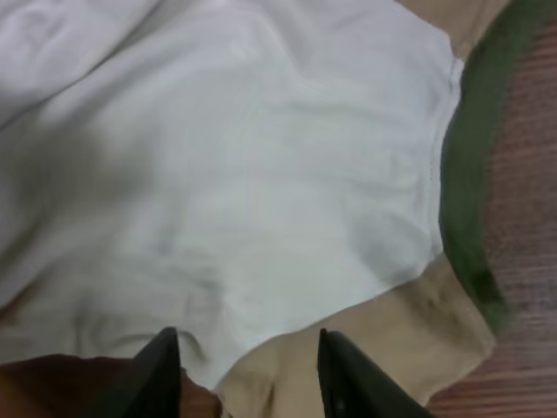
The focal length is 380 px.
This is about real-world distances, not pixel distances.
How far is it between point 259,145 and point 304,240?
1.83 inches

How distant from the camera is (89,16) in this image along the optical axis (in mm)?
162

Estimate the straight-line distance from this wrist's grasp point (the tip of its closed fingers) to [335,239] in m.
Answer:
0.08

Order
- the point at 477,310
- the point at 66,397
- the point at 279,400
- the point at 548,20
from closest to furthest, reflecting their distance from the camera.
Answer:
the point at 548,20 < the point at 477,310 < the point at 279,400 < the point at 66,397

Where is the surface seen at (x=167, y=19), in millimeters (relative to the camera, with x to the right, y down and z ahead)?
(-47, -81, 158)

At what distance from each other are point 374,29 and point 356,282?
10.5 centimetres

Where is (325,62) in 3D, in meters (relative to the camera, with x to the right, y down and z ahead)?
(0.019, -0.059, 0.152)

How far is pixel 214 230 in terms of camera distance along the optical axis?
174 mm

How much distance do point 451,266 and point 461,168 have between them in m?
0.04

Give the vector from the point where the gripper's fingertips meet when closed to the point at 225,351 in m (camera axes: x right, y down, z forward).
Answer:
(-0.021, 0.036, 0.092)

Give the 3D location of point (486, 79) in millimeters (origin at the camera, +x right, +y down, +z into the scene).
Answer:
(79, -49, 145)

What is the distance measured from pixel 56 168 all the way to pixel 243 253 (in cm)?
10.2

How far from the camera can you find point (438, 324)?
6.60 inches

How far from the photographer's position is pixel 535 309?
0.16m

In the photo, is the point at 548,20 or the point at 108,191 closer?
the point at 548,20

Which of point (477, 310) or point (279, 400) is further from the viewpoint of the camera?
point (279, 400)

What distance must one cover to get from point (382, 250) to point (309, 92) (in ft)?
0.24

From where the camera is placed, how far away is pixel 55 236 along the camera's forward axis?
0.19 m

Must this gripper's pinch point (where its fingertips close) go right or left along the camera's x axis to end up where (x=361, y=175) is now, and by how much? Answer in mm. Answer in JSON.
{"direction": "right", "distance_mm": 40}

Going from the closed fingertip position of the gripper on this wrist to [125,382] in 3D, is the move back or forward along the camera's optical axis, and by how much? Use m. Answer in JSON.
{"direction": "back", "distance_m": 0.031}

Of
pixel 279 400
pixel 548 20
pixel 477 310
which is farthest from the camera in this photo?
pixel 279 400

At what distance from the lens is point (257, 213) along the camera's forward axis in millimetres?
169

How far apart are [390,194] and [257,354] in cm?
9.9

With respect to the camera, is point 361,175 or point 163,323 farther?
point 163,323

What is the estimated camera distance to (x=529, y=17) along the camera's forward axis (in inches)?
5.49

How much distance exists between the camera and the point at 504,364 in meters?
0.17

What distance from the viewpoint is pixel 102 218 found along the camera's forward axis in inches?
7.15
